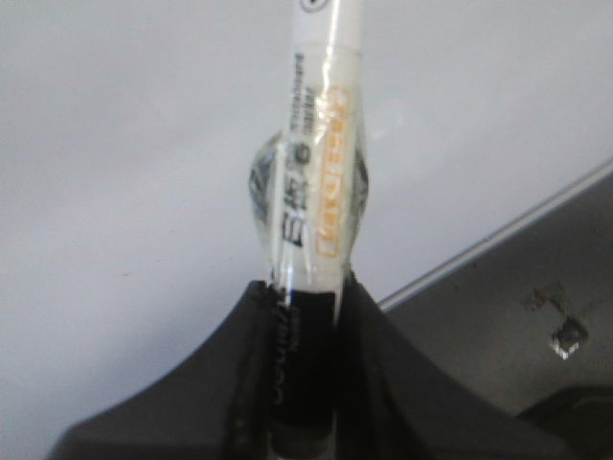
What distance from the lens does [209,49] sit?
278mm

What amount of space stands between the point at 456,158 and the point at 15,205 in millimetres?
320

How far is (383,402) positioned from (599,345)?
3.836ft

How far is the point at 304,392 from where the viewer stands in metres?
0.106

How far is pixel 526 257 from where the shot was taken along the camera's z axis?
1116 mm

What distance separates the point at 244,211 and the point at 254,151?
4.8cm

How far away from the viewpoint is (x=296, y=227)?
103 mm

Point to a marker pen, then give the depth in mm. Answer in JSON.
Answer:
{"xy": [316, 192], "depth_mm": 102}

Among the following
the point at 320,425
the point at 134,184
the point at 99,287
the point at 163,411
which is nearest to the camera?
the point at 163,411

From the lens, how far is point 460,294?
3.666ft

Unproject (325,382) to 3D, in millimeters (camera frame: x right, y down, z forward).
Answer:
(4, 39, 107)

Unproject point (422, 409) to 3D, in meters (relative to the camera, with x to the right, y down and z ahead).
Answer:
(0.017, 0.029, 0.069)

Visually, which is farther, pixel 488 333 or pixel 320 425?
pixel 488 333

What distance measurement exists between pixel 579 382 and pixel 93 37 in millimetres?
1129

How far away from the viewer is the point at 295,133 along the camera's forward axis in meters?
0.102

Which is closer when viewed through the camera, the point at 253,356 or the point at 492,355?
the point at 253,356

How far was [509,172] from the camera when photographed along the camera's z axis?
419 millimetres

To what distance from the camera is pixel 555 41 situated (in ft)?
1.179
